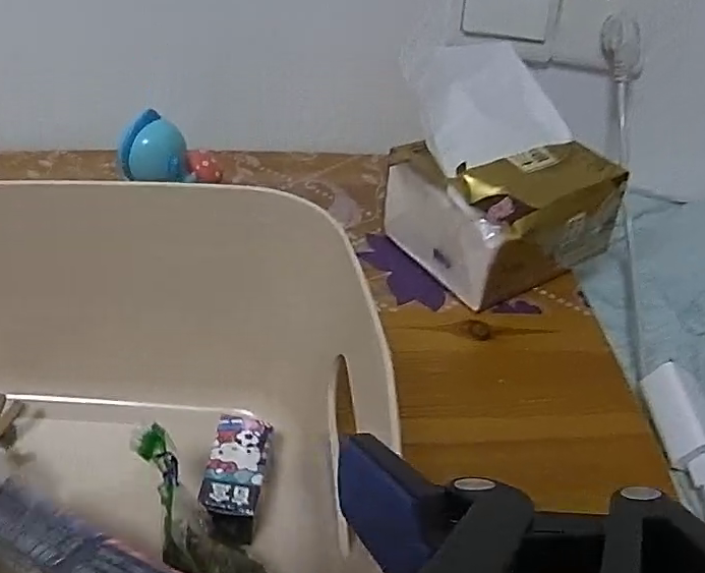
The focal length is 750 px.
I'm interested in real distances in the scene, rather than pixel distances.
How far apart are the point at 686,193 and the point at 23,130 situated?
1.911ft

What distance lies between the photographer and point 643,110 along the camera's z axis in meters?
0.606

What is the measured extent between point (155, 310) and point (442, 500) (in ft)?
0.759

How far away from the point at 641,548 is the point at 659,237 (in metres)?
0.553

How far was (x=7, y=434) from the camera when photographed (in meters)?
0.321

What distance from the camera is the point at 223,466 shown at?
300mm

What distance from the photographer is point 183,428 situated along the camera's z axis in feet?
1.104

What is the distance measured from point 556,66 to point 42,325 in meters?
0.440

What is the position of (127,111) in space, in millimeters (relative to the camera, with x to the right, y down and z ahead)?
(-169, -135, 551)

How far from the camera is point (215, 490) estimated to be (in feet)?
0.949

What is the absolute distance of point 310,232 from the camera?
29.0 cm

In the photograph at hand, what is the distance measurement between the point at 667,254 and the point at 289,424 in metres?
0.384

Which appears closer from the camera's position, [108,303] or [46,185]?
[46,185]

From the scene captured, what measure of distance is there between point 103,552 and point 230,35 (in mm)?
411

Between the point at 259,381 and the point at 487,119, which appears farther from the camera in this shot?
the point at 487,119

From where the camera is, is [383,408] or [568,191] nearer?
[383,408]

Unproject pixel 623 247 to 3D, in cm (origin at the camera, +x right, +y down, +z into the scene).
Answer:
(21.6, -2.9, 57.6)

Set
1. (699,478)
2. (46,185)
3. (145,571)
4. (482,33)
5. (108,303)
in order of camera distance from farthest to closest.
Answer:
(482,33), (699,478), (108,303), (46,185), (145,571)

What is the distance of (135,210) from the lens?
29.3cm

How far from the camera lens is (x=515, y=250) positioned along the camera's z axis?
0.432m

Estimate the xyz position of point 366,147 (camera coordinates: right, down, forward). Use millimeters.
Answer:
(13, -109, 596)

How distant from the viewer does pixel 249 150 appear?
58.5cm

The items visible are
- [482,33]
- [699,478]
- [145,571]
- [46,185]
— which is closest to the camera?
[145,571]
